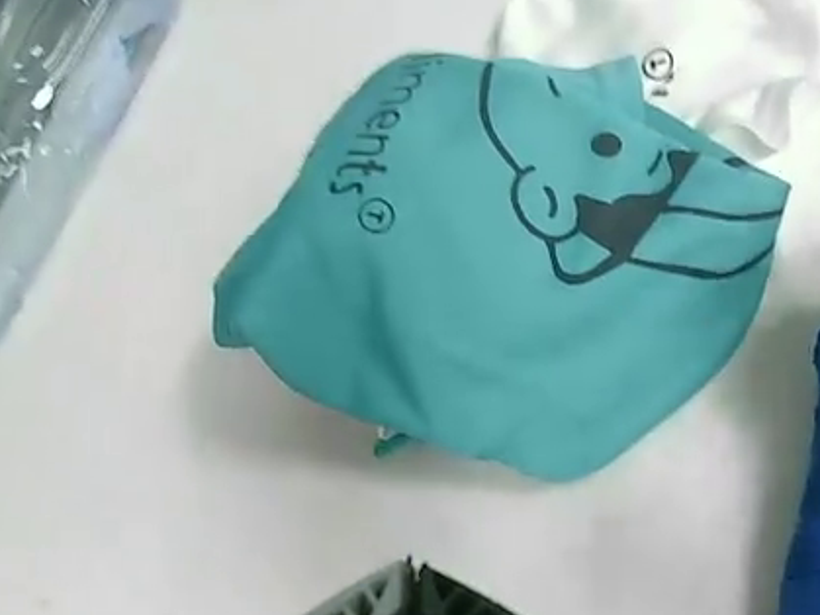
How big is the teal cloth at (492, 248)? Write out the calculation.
Actual size ~ 16.4 cm
Edges: (323, 129), (694, 391)
Size in pixels = sqrt((694 - 323)**2 + (391 - 129)**2) = 454 px
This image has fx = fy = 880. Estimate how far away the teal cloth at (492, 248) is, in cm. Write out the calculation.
Distance = focal length * actual size / size in pixels = 880 * 16.4 / 454 = 31.8 cm
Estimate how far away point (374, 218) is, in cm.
28.8
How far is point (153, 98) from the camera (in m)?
0.449
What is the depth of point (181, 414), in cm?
37.8
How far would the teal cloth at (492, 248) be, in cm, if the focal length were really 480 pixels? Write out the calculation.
Distance = focal length * actual size / size in pixels = 480 * 16.4 / 454 = 17.3 cm
